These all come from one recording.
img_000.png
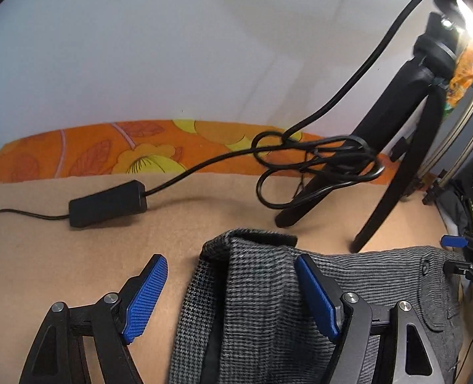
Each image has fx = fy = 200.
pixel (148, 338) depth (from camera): 0.097m
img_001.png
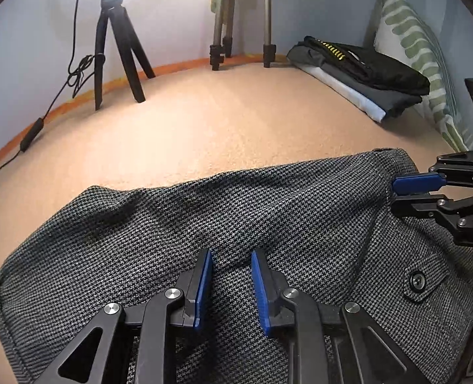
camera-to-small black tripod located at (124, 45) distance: 0.194m
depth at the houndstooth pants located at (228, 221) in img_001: 0.129m
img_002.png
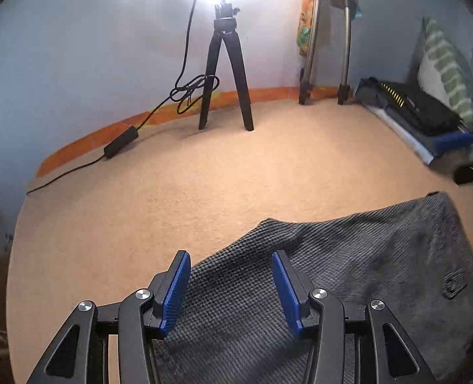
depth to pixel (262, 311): 0.148m
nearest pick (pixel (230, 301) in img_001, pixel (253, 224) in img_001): pixel (230, 301) in img_001
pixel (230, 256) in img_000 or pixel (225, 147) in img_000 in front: pixel (230, 256) in img_000
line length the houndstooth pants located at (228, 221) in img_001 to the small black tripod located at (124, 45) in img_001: 0.275m
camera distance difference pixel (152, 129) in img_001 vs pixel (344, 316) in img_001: 0.154m
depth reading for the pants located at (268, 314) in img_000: 0.094m
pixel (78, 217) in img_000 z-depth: 0.119m
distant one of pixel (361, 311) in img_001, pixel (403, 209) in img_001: pixel (403, 209) in img_001
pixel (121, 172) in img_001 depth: 0.174m
